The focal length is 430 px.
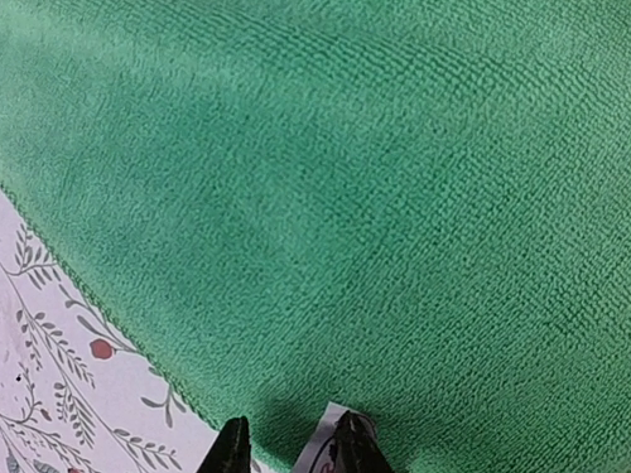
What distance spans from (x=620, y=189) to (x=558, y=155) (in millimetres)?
14

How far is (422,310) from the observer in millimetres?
83

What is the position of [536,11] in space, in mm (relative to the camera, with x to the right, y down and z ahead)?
(42, -41, 65)

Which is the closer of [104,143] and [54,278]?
[104,143]

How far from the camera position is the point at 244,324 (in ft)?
0.319

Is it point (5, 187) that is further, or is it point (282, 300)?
point (5, 187)

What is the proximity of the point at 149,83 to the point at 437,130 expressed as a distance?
0.221ft

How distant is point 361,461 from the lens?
0.073 meters

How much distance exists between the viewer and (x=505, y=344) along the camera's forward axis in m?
0.078

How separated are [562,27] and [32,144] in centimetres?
14.4

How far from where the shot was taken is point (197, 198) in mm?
95

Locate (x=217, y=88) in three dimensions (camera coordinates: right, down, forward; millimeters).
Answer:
(-21, -32, 88)

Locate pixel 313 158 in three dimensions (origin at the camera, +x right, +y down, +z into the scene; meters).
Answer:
(0.000, -0.016, 0.085)

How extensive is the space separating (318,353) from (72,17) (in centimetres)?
11.3

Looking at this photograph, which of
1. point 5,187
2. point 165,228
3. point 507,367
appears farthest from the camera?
point 5,187

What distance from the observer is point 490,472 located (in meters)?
0.082

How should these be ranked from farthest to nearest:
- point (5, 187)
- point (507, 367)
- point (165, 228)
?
1. point (5, 187)
2. point (165, 228)
3. point (507, 367)

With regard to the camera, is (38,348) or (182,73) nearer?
(182,73)

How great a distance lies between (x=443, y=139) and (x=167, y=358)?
3.49 inches

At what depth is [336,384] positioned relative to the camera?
0.302 feet

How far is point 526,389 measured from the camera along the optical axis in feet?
0.253

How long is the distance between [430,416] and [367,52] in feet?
0.249

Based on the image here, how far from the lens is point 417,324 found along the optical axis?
8.4 cm
